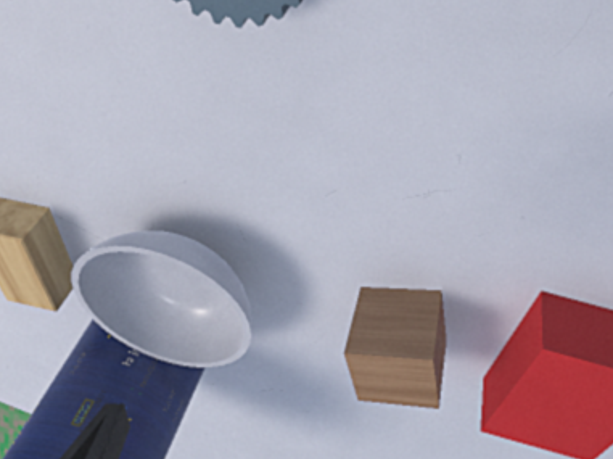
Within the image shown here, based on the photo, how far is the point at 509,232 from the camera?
0.691 feet

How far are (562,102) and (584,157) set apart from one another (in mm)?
22

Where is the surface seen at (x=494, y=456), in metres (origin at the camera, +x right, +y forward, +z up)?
(0.107, 0.326, -0.129)

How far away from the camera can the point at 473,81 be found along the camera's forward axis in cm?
17.4

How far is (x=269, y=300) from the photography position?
27.7cm

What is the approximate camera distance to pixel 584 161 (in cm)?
18.3

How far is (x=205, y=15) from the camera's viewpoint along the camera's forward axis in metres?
0.18

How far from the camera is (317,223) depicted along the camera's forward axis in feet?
0.76

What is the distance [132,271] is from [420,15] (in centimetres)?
17.9

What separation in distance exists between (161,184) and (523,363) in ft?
0.53

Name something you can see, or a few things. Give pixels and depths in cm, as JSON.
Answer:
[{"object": "bowl", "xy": [166, 298], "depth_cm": 28.8}, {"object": "can", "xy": [65, 416], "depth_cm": 25.9}, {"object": "block", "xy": [398, 347], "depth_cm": 22.5}]

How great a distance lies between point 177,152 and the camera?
226 mm

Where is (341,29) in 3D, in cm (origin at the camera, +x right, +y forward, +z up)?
(1.1, 17.4, 5.9)

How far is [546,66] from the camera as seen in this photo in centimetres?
16.5

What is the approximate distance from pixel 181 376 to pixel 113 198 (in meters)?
0.10
